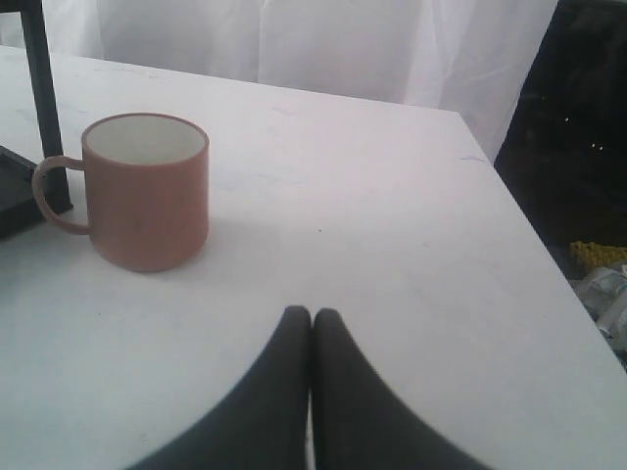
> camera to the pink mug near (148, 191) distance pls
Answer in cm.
Depth: 31.4cm.
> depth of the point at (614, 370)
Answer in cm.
34.9cm, roughly.
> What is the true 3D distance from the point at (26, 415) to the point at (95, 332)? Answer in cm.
Somewhere around 6.2cm.
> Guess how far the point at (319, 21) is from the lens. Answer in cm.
About 76.0cm.
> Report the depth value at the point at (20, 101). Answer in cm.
Approximately 55.6cm.
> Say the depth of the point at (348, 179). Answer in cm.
I'd estimate 52.5cm.
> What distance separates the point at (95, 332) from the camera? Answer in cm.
31.3cm, roughly.
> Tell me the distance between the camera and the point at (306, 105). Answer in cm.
The camera is 68.5cm from the point at (306, 105).
